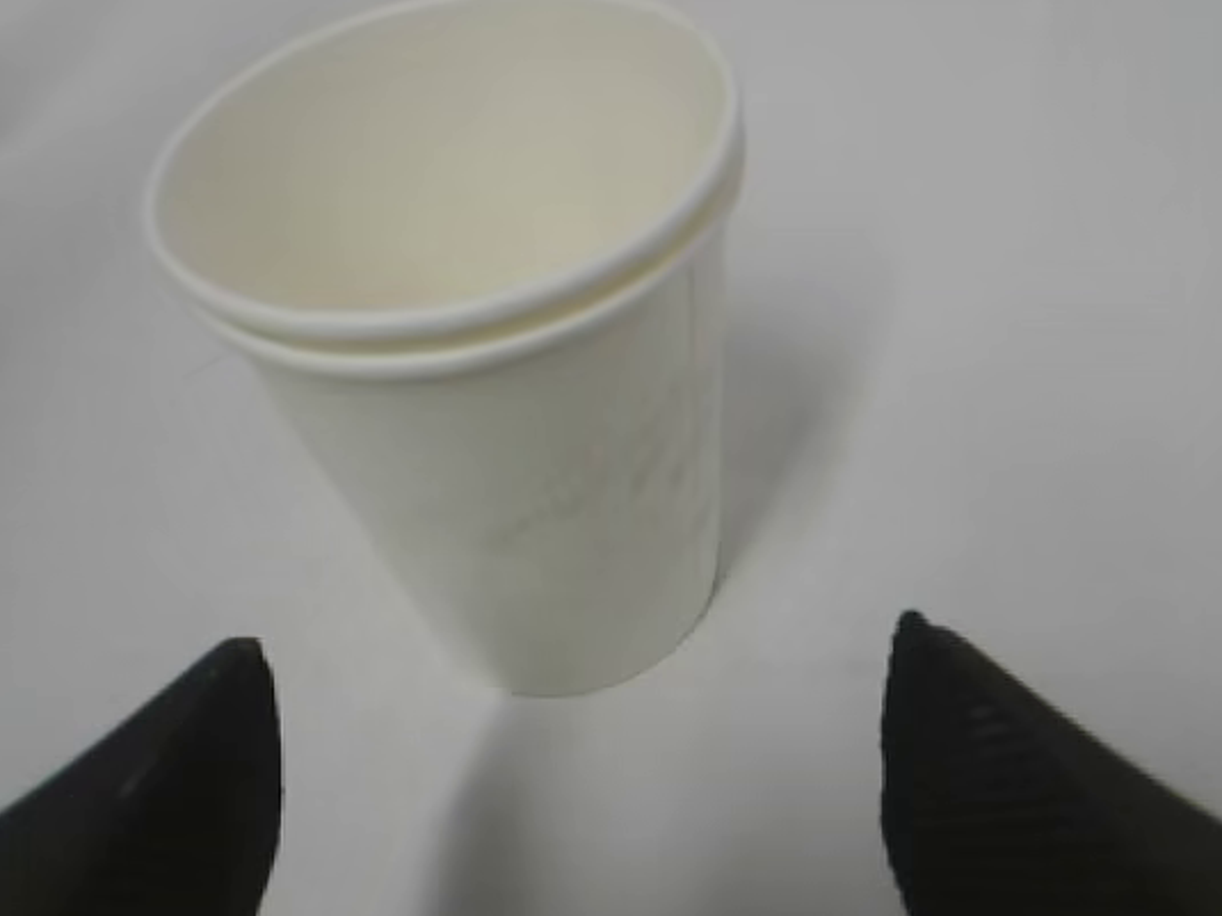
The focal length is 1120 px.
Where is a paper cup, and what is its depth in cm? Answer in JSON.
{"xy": [444, 213], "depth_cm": 18.2}
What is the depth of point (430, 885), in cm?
16.6
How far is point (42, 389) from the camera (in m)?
0.264
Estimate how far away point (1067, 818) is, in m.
0.084
